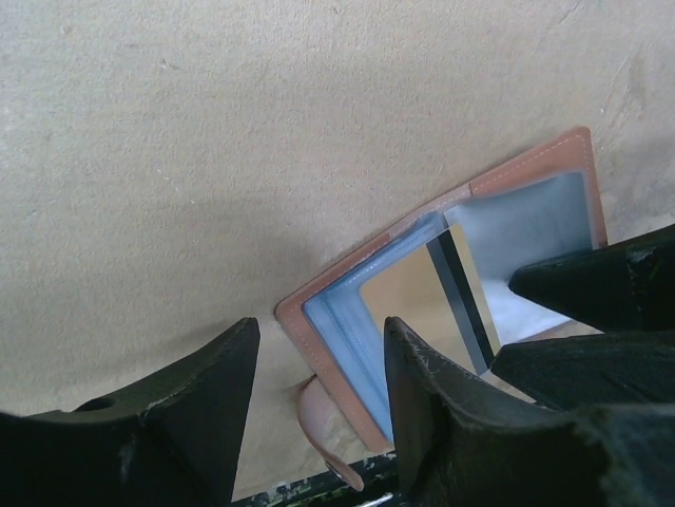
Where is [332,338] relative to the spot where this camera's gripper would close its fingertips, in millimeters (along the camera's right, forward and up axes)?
(4, 34, -11)

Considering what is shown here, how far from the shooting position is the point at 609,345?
0.129 metres

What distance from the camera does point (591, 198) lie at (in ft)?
0.736

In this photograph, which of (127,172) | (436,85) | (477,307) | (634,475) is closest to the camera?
(634,475)

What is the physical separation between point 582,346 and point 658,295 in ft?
0.237

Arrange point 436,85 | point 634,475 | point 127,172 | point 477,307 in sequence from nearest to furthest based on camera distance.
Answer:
point 634,475, point 127,172, point 436,85, point 477,307

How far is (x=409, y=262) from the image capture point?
0.180 m

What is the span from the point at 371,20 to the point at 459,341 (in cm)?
14.6

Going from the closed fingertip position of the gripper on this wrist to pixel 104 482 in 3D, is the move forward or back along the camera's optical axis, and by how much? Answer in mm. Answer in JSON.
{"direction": "back", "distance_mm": 94}

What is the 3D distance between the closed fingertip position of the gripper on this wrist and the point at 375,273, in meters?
0.041

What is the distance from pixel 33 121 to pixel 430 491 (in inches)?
5.67

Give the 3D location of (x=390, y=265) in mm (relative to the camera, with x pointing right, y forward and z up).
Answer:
(21, 178, -4)

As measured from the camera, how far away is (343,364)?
0.618 ft

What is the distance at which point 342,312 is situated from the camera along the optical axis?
0.180 metres

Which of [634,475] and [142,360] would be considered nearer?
[634,475]

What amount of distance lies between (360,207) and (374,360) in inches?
2.84

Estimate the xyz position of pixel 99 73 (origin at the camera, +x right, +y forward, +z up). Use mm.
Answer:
(-74, 124, 56)

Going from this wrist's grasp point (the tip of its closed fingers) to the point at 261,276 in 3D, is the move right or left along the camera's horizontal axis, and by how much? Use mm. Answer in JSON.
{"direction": "left", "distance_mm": 24}

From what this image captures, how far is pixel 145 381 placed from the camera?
0.282 feet

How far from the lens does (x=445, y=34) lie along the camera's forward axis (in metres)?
0.166

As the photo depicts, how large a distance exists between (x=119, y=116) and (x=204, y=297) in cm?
6.8

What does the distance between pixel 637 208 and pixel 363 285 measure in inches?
7.45

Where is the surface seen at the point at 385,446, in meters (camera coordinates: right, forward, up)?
(0.022, 0.211, -0.098)

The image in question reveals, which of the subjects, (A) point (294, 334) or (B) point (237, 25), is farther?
(A) point (294, 334)

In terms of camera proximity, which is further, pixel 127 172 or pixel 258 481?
pixel 258 481

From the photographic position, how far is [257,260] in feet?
0.526

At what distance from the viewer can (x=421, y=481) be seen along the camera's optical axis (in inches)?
3.33
